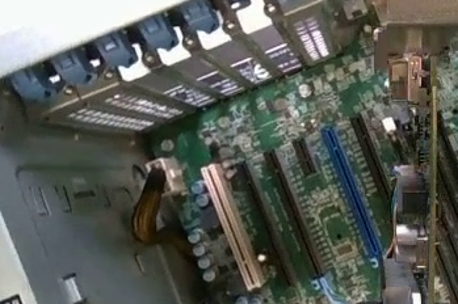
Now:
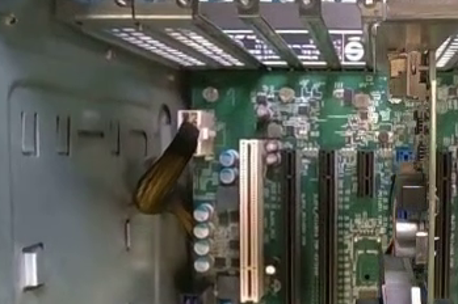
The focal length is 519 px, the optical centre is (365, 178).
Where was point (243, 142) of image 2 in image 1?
[203, 169]
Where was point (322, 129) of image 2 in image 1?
[260, 137]
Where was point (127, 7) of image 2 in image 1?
[74, 93]
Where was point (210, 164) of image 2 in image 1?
[187, 197]
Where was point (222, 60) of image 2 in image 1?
[164, 114]
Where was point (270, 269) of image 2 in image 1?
[261, 257]
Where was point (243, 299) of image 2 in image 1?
[249, 287]
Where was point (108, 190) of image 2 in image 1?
[112, 233]
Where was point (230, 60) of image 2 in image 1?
[170, 112]
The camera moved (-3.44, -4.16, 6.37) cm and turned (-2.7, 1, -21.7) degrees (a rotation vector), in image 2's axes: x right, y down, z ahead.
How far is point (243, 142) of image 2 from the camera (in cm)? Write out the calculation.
Match in image 1: (203, 169)
Lens distortion: small
With the camera's turn undone = (203, 169) rotated by (2.7, -1, 21.7) degrees = (212, 83)
Disparity in y = 83 − 142 = -59 px
Pixels from centre = 83 − 178 = -95 px
Depth = (focal length × move down − pixels from centre × move ahead) / disparity = (519 × (-4.16) − (-95) × 6.37) / (-59) = (-2159.04 − (-605.15)) / (-59) = -1553.89 / (-59) = 26.3 cm
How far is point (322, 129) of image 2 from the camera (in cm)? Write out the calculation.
Match in image 1: (260, 137)
Lens distortion: small
With the camera's turn undone = (260, 137) rotated by (2.7, -1, 21.7) degrees = (277, 75)
Disparity in y = 75 − 129 = -54 px
Pixels from centre = 75 − 178 = -103 px
Depth = (focal length × move down − pixels from centre × move ahead) / disparity = (519 × (-4.16) − (-103) × 6.37) / (-54) = (-2159.04 − (-656.11)) / (-54) = -1502.93 / (-54) = 27.8 cm
